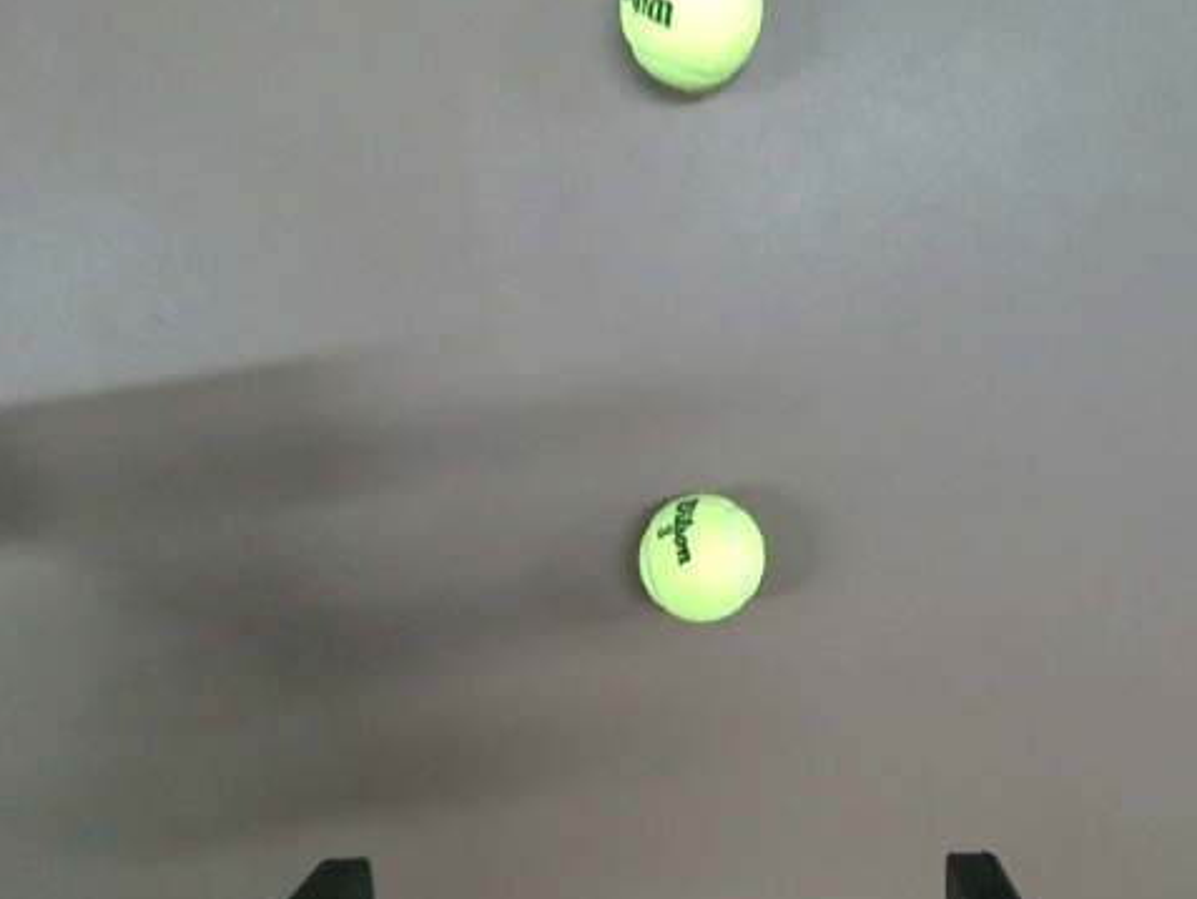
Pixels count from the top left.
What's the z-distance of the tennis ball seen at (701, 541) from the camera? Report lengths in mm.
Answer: Around 510 mm.
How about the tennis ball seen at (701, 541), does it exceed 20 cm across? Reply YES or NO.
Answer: NO.
